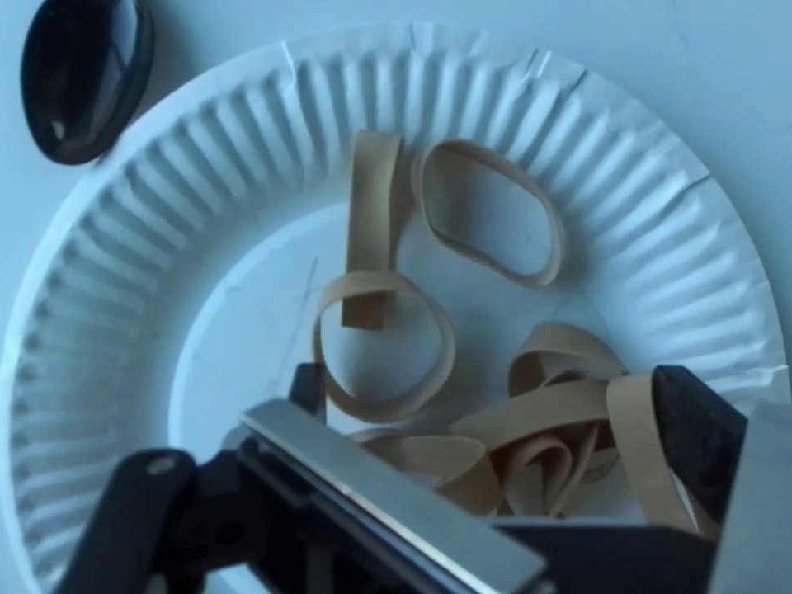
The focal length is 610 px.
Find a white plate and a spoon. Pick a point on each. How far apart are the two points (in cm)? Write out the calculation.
White plate: pixel (241, 346), depth ≈ 18.3 cm
Spoon: pixel (84, 78), depth ≈ 16.6 cm
Difference across the image ≈ 8.4 cm
Depth difference = 18.3 - 16.6 = 1.7 cm
Distance = √(difference across the image² + depth difference²) = √(8.4² + 1.7²) = 8.6 cm
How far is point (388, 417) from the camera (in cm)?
18.0
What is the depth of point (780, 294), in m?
0.188
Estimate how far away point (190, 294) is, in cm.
18.1
